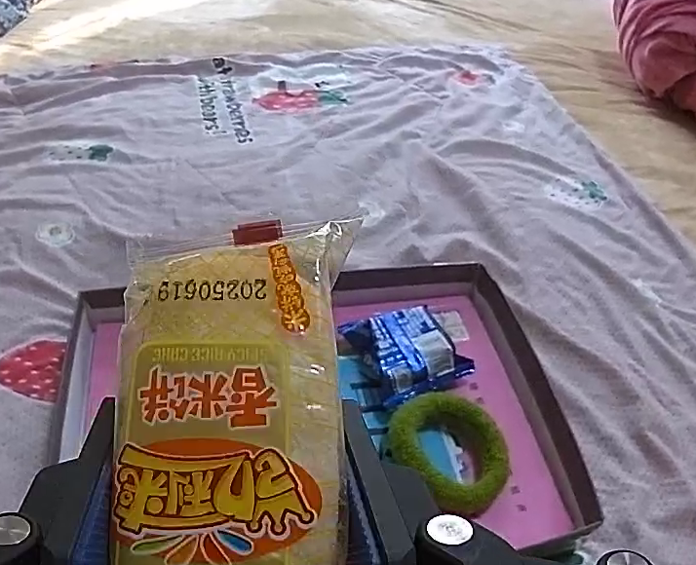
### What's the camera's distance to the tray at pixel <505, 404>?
394 millimetres.

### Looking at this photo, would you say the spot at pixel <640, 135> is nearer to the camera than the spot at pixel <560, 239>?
No.

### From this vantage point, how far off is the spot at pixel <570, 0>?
1415 millimetres.

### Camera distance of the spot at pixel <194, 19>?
1025 millimetres.

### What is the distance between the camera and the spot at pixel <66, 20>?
1029 millimetres.

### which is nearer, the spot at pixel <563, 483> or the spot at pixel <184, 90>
The spot at pixel <563, 483>.

